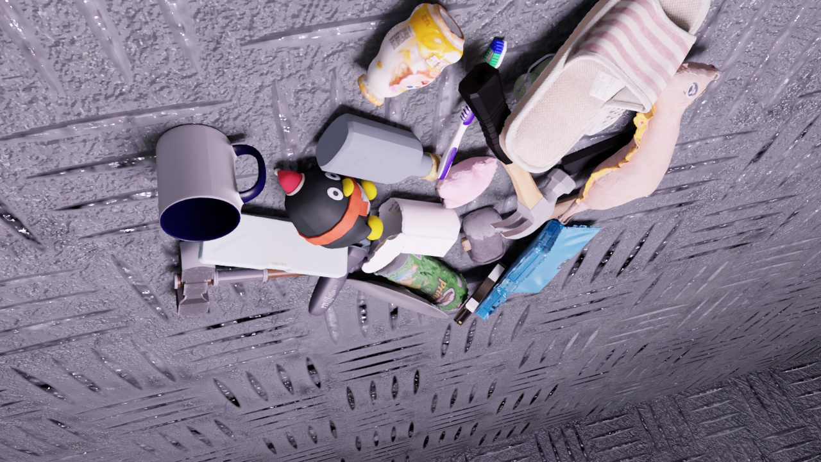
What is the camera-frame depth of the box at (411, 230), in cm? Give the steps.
Edges: (362, 270), (457, 214)
True span parallel to the image plane ≈ 15.0 cm
Span in the image = sqrt((457 - 362)^2 + (270 - 214)^2) = 110 px
Focal length ≈ 590 px
Depth = focal length * true span / span in the image = 590 * 15.0 / 110 = 80.5 cm
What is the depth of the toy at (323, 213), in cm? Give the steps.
Edges: (283, 190), (377, 190)
True span parallel to the image plane ≈ 11.4 cm
Span in the image = 377 - 283 = 94 px
Depth = focal length * true span / span in the image = 590 * 11.4 / 94 = 71.6 cm
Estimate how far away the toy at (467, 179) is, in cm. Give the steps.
Edges: (437, 191), (498, 161)
True span parallel to the image plane ≈ 9.0 cm
Span in the image = sqrt((498 - 437)^2 + (191 - 161)^2) = 68 px
Depth = focal length * true span / span in the image = 590 * 9.0 / 68 = 78.1 cm
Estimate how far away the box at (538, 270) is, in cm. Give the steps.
Edges: (576, 225), (483, 319)
True span parallel to the image plane ≈ 24.0 cm
Span in the image = sqrt((576 - 483)^2 + (319 - 225)^2) = 132 px
Depth = focal length * true span / span in the image = 590 * 24.0 / 132 = 107.3 cm
